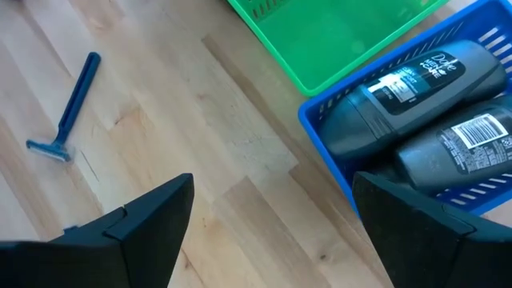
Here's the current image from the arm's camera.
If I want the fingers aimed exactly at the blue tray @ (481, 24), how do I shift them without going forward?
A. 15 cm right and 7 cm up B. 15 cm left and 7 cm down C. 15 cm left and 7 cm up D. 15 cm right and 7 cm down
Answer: A
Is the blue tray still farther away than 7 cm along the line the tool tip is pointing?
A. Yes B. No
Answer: A
